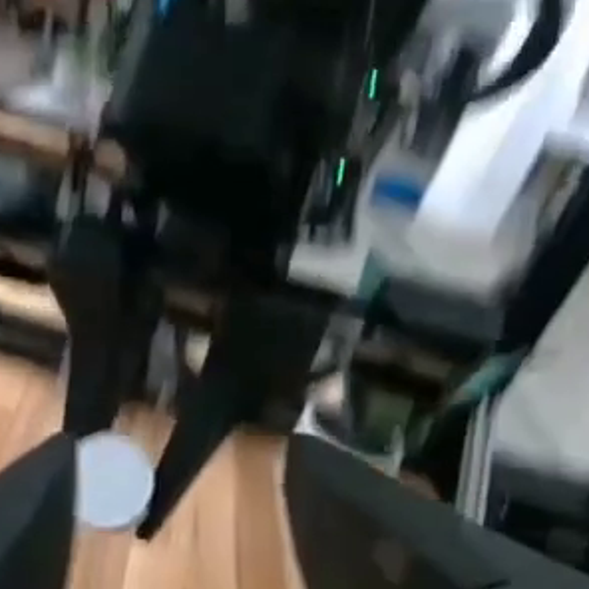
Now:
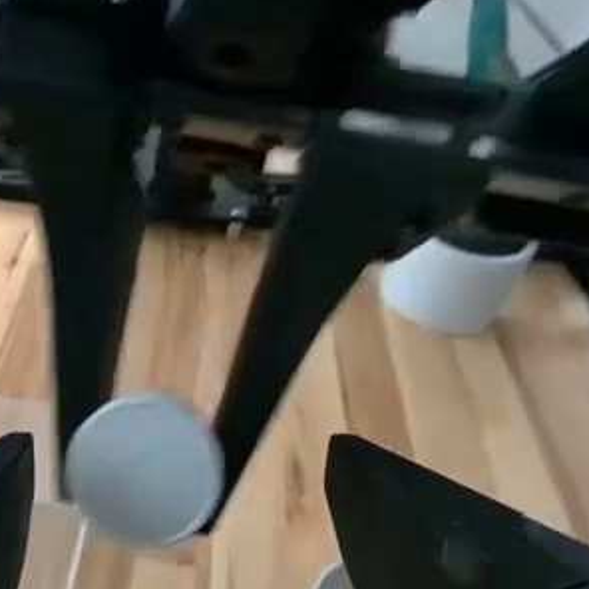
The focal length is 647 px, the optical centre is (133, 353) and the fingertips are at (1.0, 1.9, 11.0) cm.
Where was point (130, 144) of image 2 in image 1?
[133, 304]
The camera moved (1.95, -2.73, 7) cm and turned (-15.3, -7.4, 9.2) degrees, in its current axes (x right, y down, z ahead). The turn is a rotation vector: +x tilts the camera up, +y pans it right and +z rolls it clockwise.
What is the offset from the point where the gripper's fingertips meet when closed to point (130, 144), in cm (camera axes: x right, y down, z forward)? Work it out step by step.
In image 1: (133, 304)
Lens distortion: small
With the camera's turn undone = (133, 304) rotated by (15.3, 7.4, -9.2) degrees = (197, 115)
Shift in x = 197 − 130 = 67 px
Pixels from centre = 197 − 133 = 64 px
Depth = (focal length × move right − pixels from centre × move ahead) ÷ shift = (647 × 1.95 − 64 × 7) ÷ 67 = (1261.65 − 448) ÷ 67 = 813.65 ÷ 67 = 12.1 cm
Right of the camera = (x − centre x) × depth ÷ focal length = (130 − 133) × 12.1 ÷ 647 = -0.1 cm
Down from the camera = (y − centre y) × depth ÷ focal length = (144 − 353) × 12.1 ÷ 647 = -3.9 cm
Offset = (right, down, depth) − fingertips = (-0.1, -3.9, 12.1) − (1.0, 1.9, 11.0) = (-1.1, -5.8, 1.1) cm
Between the fingers? no
